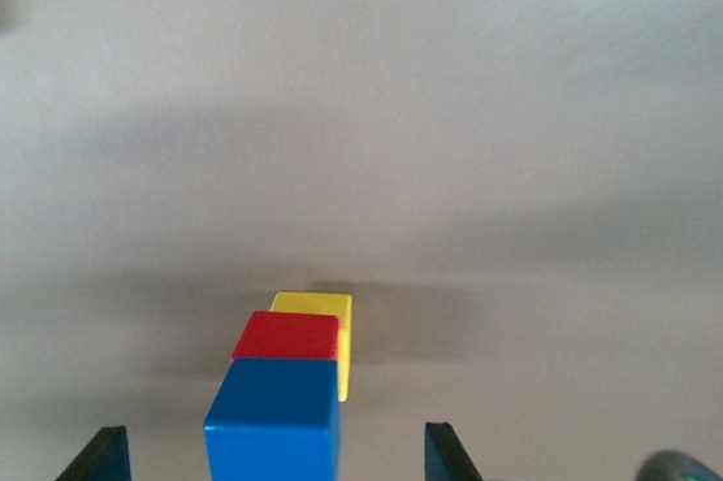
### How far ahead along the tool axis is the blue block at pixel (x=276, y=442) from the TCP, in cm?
2.7 cm along the approach axis.

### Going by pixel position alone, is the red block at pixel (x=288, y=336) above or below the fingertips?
The red block at pixel (x=288, y=336) appears above the fingertips in the photo.

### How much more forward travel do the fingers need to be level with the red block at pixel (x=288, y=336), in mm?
I'd say 96 mm.

